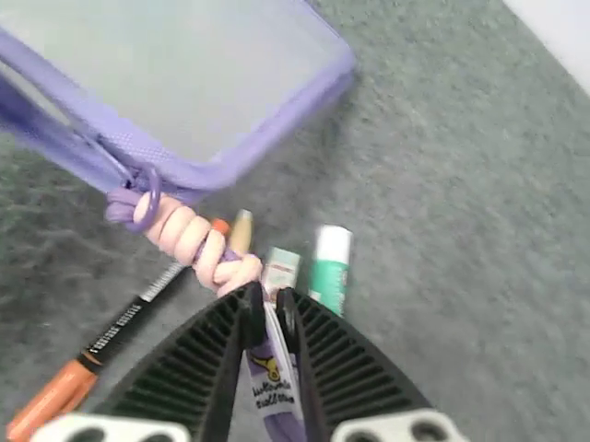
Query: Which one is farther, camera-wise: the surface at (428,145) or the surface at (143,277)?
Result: The surface at (428,145)
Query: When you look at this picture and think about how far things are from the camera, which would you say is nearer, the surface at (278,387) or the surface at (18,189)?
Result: The surface at (278,387)
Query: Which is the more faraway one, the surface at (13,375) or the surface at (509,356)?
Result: The surface at (509,356)
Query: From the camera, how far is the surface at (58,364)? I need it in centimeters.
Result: 20.7 centimeters
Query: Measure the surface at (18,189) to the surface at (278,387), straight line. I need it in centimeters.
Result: 18.9 centimeters
